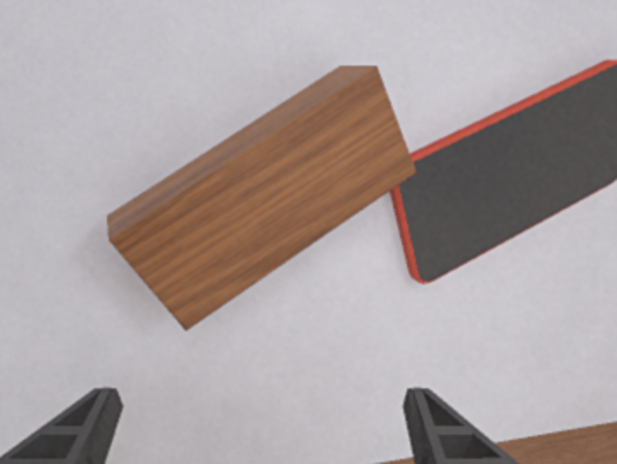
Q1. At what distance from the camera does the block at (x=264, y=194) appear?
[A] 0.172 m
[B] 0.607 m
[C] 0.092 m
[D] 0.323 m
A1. A

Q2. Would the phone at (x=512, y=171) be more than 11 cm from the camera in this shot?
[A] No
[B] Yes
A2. B

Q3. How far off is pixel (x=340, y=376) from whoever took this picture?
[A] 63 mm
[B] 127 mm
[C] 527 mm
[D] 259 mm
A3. D

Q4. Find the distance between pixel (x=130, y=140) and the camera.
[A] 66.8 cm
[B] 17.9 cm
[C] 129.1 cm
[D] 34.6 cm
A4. B

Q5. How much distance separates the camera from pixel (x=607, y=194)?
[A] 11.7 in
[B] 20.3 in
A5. A

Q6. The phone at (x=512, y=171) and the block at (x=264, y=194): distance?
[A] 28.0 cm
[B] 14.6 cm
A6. B

